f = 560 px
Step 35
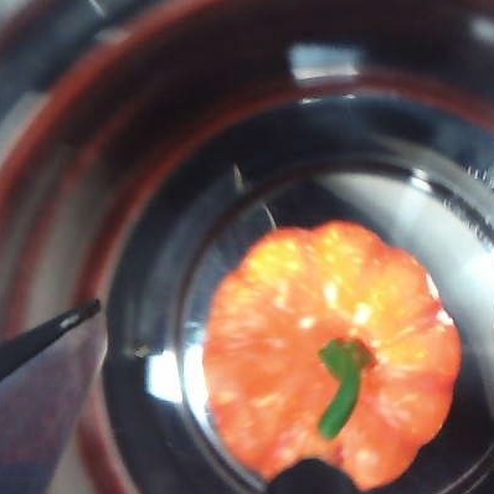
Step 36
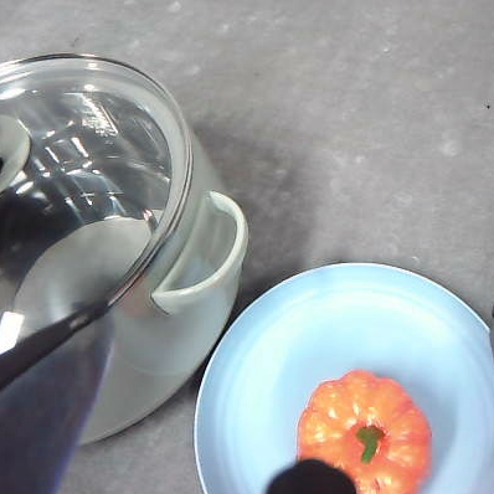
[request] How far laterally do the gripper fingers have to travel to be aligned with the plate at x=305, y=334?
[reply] Right 0.3cm
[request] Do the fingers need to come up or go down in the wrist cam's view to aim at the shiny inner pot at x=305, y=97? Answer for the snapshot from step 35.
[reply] Up
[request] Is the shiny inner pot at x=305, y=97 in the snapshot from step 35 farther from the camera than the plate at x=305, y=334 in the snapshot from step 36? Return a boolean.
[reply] False
